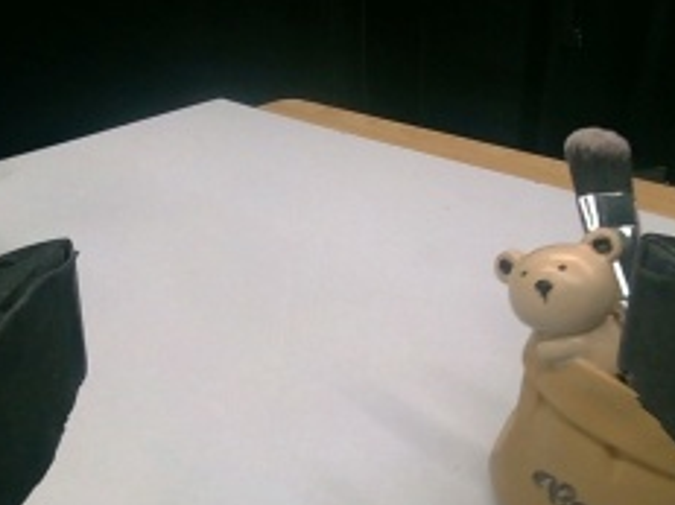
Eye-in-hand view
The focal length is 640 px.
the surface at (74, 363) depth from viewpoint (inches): 3.5
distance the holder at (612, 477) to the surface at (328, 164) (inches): 15.0
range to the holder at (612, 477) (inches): 6.8
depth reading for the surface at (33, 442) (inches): 3.0
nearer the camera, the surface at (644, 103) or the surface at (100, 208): surface at (100, 208)
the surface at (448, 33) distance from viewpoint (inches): 61.6
